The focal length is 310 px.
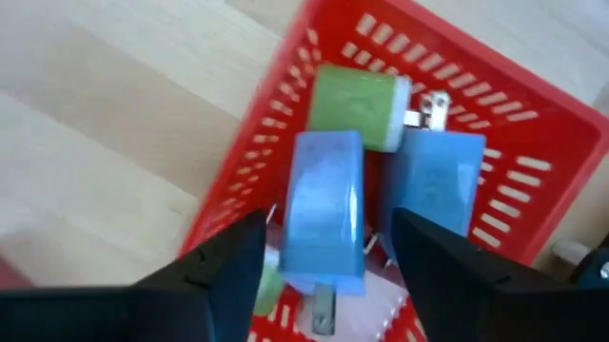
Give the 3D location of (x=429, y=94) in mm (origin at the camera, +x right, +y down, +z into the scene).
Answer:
(53, -32, 131)

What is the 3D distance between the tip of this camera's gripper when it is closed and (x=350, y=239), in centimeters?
1.1

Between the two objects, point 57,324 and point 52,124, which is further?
point 52,124

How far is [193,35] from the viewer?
15.0 centimetres

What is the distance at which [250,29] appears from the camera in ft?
0.491

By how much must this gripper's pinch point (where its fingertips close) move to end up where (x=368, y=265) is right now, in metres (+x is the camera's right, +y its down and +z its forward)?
(0.019, 0.025, 0.030)

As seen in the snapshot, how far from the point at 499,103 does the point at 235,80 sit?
0.116 meters

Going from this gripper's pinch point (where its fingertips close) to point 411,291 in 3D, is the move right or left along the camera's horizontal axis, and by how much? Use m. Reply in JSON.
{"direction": "right", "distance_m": 0.021}

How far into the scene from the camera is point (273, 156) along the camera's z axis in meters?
0.154

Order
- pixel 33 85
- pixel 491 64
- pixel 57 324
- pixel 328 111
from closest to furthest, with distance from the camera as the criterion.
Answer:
pixel 57 324
pixel 491 64
pixel 328 111
pixel 33 85

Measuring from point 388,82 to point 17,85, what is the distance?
178mm

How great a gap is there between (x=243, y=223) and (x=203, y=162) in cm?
7.9

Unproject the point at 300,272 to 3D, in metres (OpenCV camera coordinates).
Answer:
(-0.001, 0.033, 0.100)

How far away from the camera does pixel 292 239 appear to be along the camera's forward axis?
102 millimetres

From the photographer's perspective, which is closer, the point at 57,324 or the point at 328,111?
the point at 57,324

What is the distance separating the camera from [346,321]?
136 mm

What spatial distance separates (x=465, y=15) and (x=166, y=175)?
170 mm

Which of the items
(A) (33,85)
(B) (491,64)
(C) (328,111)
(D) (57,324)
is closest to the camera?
(D) (57,324)

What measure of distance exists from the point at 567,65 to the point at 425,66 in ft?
0.307

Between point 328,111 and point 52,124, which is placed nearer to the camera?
point 328,111

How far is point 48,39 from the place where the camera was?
149mm

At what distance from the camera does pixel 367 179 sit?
15.9 centimetres

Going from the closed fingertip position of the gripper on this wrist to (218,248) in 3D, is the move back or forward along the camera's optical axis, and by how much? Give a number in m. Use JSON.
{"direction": "back", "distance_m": 0.035}

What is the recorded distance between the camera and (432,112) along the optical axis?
0.124 metres

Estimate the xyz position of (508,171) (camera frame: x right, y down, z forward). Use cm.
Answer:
(8.5, 0.1, 12.8)

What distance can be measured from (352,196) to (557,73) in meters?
0.136

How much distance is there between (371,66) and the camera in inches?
5.50
